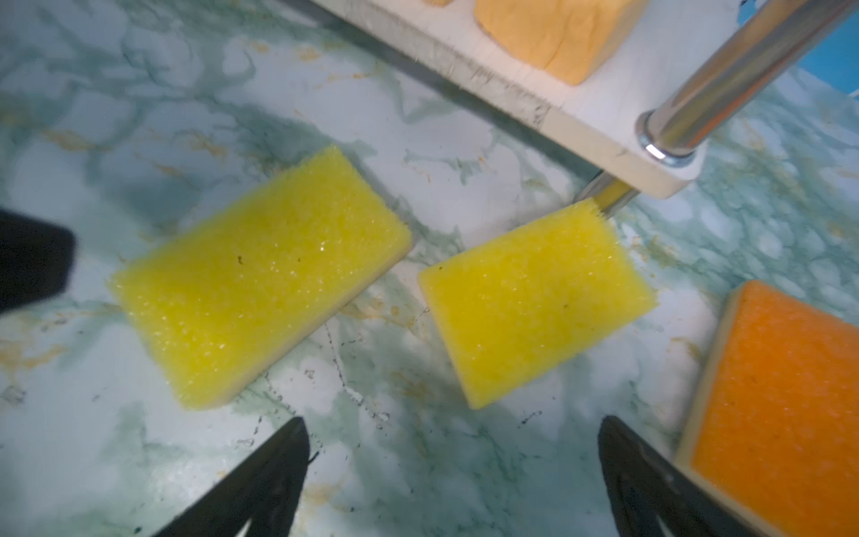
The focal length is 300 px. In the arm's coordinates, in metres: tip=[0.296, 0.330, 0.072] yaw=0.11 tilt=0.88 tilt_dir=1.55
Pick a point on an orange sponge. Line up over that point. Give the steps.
Orange sponge: pixel (781, 408)
Spot straight below the gripper: (431, 418)
Gap right in the picture ≈ 0.169 m
Gap up in the picture ≈ 0.002 m
Picture right, in the arm's axes = (cos(yaw), sin(yaw)) = (cos(0.11), sin(0.11)) = (0.994, 0.110)
Picture up, in the arm's axes = (-sin(yaw), cos(yaw)) = (-0.110, 0.994)
Move = gap right × picture right + gap up × picture up = 0.169 × (0.994, 0.110) + 0.002 × (-0.110, 0.994) = (0.168, 0.021) m
Target = tip + move = (0.296, 0.330) + (0.168, 0.021) = (0.464, 0.351) m
Length of the move = √(0.168² + 0.021²) = 0.169 m
Lined up to begin with (within 0.02 m)? 0.169 ≥ 0.02, so no
